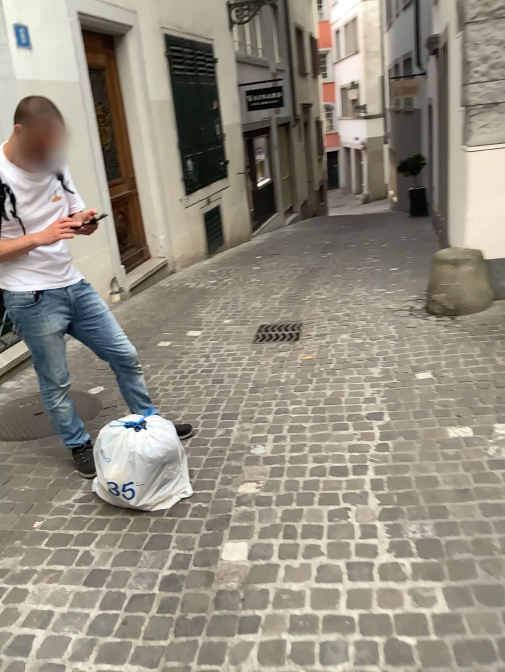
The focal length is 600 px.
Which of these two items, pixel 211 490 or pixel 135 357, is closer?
pixel 211 490

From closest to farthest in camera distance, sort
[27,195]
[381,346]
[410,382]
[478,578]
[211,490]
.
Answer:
[478,578] → [27,195] → [211,490] → [410,382] → [381,346]

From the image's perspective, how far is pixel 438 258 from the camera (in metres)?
4.60

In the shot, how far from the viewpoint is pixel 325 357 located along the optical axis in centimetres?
412

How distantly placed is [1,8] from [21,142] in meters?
2.76

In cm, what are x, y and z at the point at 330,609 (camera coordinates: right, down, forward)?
(25, 87, 193)

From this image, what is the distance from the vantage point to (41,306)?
261cm

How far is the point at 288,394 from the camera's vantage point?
11.8ft

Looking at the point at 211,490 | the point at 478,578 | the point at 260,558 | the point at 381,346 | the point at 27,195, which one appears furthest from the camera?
the point at 381,346

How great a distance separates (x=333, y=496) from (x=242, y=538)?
439 millimetres

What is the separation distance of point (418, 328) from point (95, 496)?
267cm

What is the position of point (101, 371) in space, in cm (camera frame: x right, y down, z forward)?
(-107, 25, 424)

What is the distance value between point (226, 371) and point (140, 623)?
2.22 meters

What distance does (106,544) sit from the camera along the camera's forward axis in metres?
2.39

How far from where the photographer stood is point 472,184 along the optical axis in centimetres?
449

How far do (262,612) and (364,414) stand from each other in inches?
57.3

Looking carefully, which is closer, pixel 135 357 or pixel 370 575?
pixel 370 575

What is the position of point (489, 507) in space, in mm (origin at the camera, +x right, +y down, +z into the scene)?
(903, 653, 2309)

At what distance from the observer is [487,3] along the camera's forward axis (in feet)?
14.0

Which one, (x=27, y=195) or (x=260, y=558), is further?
(x=27, y=195)

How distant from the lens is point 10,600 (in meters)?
2.14

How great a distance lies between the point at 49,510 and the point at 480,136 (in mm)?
3843

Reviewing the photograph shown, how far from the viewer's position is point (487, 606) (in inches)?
73.1
